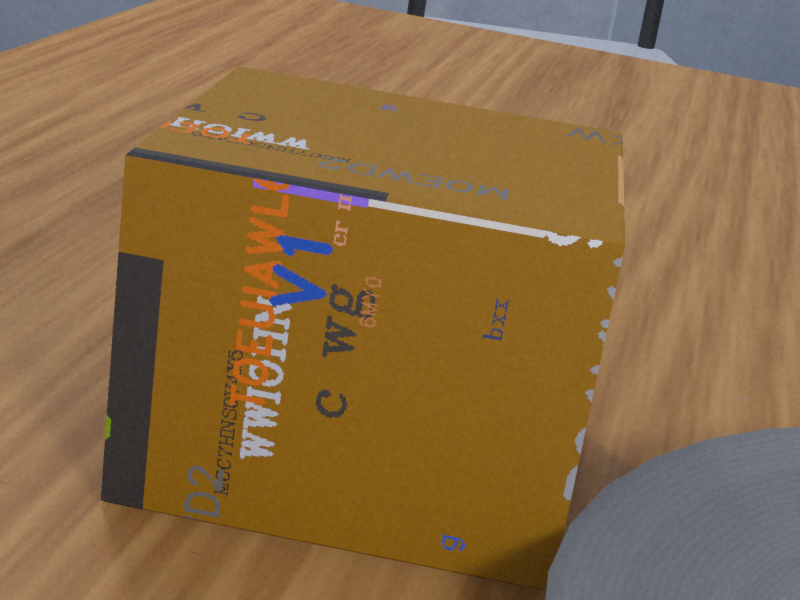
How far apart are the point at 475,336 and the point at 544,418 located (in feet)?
0.078

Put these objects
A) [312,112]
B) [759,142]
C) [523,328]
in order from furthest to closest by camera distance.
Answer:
[759,142] → [312,112] → [523,328]

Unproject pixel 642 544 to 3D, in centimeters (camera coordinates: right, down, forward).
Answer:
(5.4, 5.4, 31.2)

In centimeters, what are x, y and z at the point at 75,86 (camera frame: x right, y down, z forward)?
(-15.4, -10.1, 66.4)

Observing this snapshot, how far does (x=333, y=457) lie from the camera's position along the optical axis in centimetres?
31.2

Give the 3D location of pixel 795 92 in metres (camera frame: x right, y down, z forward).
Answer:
(0.255, -0.134, 0.901)

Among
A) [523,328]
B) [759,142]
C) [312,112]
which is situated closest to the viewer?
[523,328]

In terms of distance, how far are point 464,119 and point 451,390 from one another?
0.289ft

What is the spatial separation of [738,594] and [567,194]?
3.77 inches

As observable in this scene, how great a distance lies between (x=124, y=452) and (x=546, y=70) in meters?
0.582

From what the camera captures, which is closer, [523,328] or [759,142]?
[523,328]

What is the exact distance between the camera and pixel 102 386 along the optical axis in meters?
0.380

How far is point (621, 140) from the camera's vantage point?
365mm

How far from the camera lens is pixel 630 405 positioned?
1.370 feet

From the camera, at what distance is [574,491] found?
36.3cm

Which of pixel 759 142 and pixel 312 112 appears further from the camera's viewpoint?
pixel 759 142

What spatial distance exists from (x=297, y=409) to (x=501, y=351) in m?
0.048

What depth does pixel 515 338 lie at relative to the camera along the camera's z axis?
0.296m

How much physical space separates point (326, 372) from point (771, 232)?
1.148 feet

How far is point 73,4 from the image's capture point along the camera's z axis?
3467mm

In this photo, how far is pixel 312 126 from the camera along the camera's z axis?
1.093 feet

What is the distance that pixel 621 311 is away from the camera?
1.605 ft
